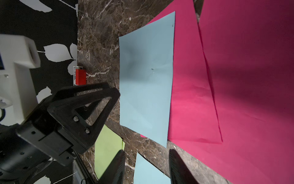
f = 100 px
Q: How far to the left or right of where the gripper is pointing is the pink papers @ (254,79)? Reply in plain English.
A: The left-right offset of the pink papers @ (254,79) with respect to the end effector is 0.119 m right.
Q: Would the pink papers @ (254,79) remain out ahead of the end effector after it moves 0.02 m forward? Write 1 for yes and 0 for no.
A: 1
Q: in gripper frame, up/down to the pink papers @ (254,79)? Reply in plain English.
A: In the wrist camera image, the vertical offset of the pink papers @ (254,79) from the gripper's pointing line is 0.051 m up.
